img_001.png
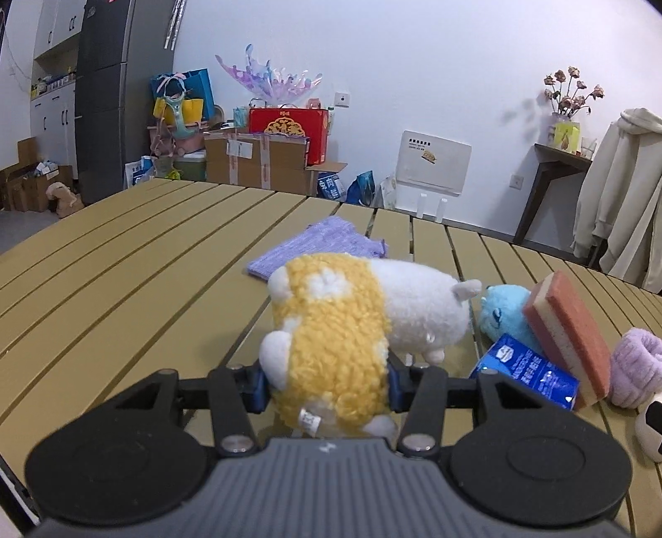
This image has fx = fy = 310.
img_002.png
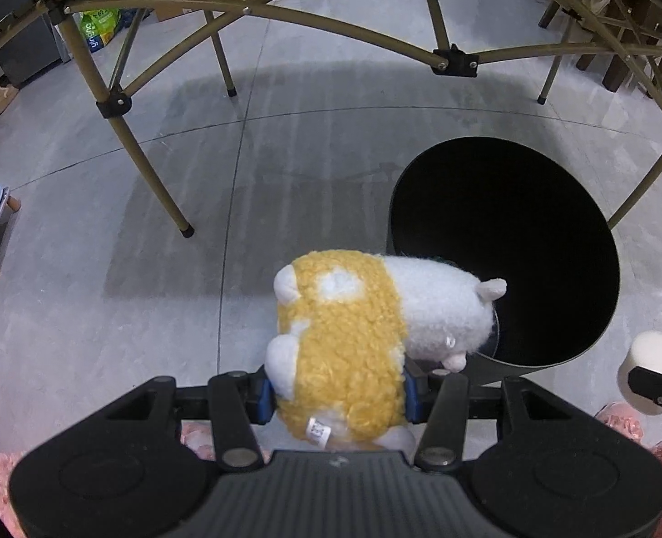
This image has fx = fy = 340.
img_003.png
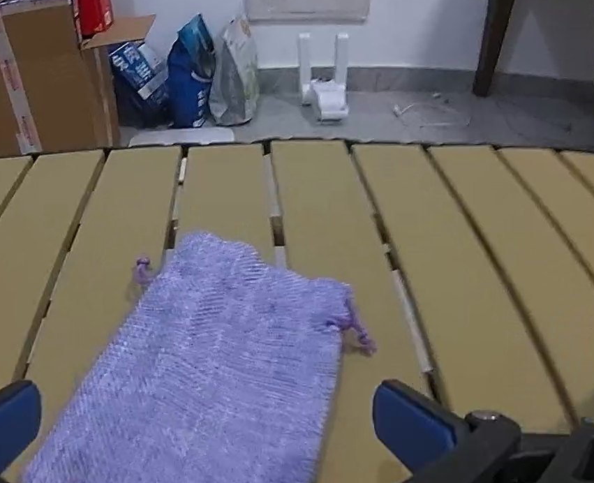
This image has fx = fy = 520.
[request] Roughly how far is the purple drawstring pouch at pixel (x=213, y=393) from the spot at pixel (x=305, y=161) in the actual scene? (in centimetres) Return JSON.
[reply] {"value_cm": 21.1}
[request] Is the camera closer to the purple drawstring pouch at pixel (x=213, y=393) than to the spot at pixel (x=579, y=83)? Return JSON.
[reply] {"value": true}
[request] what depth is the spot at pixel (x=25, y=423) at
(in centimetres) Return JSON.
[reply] {"value_cm": 11.1}
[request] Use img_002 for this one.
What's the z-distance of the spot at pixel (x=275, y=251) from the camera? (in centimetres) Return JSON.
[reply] {"value_cm": 57.3}
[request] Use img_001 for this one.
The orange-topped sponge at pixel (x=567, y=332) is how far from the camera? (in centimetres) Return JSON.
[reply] {"value_cm": 17.0}
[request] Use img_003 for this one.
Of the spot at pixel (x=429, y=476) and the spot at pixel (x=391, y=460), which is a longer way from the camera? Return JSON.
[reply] {"value": "spot at pixel (x=391, y=460)"}
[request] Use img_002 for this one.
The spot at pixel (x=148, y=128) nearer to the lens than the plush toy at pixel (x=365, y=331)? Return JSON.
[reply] {"value": false}
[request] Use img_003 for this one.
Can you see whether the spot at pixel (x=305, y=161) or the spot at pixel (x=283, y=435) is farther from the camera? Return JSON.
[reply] {"value": "spot at pixel (x=305, y=161)"}
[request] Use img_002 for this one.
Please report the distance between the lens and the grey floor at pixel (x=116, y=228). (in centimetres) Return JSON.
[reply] {"value_cm": 62.9}
